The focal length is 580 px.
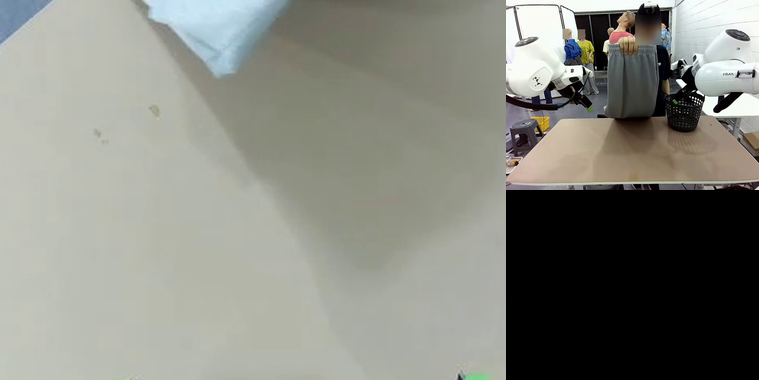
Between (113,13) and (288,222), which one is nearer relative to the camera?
(288,222)

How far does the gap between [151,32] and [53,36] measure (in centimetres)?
11.0

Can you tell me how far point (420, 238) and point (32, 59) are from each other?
0.413 m

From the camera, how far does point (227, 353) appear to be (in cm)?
45.1

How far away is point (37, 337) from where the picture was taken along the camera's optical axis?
48.7 cm

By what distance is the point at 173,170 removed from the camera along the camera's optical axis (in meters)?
0.496

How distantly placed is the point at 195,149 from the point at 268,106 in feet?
0.241

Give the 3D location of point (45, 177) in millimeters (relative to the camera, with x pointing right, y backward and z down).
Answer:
(-195, -520, -12)

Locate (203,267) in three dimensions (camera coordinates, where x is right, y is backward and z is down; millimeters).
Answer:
(-40, -472, 64)

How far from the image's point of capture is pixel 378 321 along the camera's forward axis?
17.08 inches

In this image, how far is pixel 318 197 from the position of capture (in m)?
0.466

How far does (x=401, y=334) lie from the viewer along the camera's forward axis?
16.85 inches

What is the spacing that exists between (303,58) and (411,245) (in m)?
0.184

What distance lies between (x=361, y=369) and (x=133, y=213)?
23.3 centimetres

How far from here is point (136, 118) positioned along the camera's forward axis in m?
0.514

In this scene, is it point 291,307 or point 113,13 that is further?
point 113,13

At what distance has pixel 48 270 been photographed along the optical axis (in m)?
0.499

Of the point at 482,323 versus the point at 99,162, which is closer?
the point at 482,323

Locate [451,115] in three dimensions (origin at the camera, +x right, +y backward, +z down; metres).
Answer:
(0.165, -0.458, -0.061)

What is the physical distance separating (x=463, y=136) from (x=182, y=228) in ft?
0.808

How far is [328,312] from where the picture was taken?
17.46 inches
